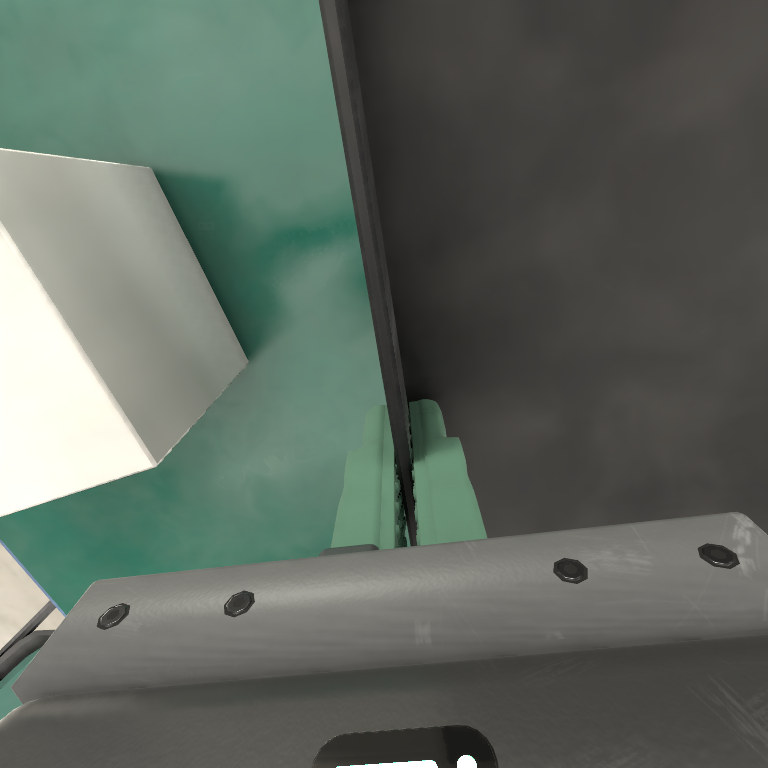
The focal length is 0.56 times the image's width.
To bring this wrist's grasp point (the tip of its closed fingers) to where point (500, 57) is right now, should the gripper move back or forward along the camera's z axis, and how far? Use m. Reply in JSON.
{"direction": "back", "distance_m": 0.040}

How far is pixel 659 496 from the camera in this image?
0.179m

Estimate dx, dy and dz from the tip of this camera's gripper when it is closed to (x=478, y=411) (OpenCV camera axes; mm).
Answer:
(27, -5, 2)

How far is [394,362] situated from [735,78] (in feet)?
0.412

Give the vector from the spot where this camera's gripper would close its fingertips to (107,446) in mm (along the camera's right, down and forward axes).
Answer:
(-113, 8, 6)

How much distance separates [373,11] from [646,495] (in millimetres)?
191

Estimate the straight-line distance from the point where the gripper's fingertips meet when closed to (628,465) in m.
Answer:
0.090

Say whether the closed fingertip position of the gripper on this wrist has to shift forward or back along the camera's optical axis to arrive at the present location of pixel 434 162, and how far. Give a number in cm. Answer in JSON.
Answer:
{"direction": "back", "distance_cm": 3.0}

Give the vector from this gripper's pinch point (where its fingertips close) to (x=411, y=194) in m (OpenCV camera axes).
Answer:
(0.001, -0.074, -0.026)

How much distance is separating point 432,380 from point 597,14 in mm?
114

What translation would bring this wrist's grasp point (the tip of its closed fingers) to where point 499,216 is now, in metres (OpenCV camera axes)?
(0.028, -0.068, -0.024)

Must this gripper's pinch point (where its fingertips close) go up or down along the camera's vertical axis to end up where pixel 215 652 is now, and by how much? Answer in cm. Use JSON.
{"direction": "down", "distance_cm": 2.2}

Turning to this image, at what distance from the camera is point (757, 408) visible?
16.3 cm

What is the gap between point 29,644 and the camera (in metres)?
0.638

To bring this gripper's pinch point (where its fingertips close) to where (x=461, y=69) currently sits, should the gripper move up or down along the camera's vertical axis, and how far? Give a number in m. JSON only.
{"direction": "up", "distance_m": 0.104}

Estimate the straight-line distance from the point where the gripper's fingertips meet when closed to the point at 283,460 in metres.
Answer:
0.172

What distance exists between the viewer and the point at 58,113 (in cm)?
23.2

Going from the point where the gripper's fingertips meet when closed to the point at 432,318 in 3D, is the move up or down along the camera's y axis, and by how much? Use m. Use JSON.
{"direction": "up", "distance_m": 0.038}

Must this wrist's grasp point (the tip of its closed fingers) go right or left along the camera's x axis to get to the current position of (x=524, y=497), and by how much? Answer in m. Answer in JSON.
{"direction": "right", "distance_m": 0.049}

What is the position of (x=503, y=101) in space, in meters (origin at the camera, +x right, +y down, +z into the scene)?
(0.034, -0.081, 0.127)
